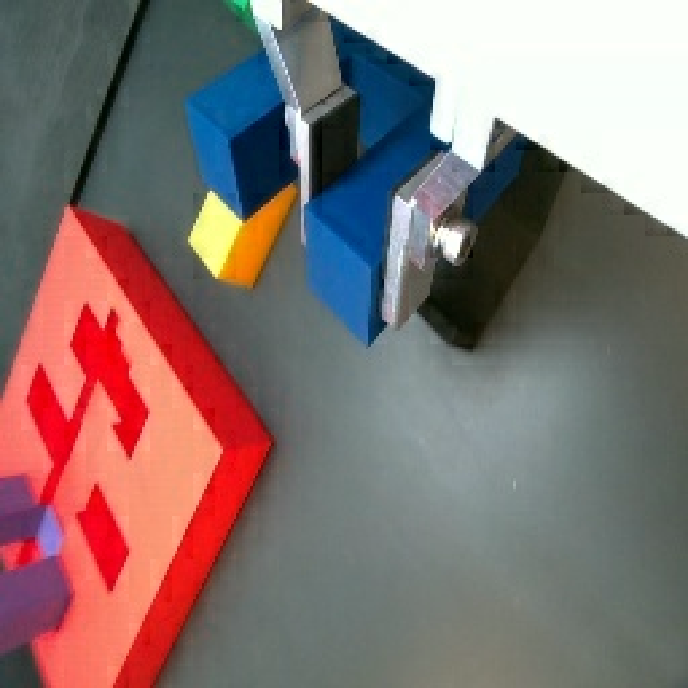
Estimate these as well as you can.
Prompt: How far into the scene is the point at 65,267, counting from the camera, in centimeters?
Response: It's about 34.6 centimeters away.

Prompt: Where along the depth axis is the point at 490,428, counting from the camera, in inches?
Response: I'd say 9.1 inches.

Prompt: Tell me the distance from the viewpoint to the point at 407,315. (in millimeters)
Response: 141 millimeters or so.

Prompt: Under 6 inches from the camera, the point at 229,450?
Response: Nope

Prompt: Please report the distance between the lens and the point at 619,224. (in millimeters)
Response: Its depth is about 207 millimeters.

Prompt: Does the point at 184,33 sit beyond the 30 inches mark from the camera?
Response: Nope

